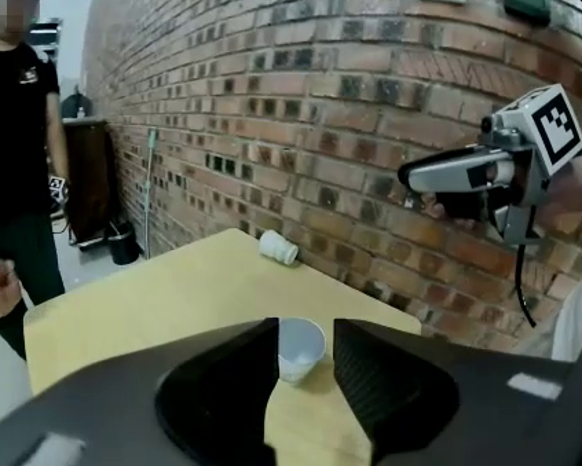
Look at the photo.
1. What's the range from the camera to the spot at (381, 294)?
46.5 cm from the camera.
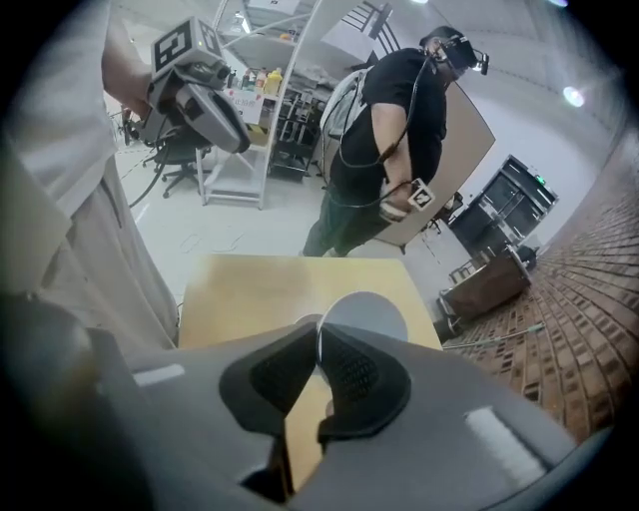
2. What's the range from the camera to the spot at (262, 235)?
131.8 cm from the camera.
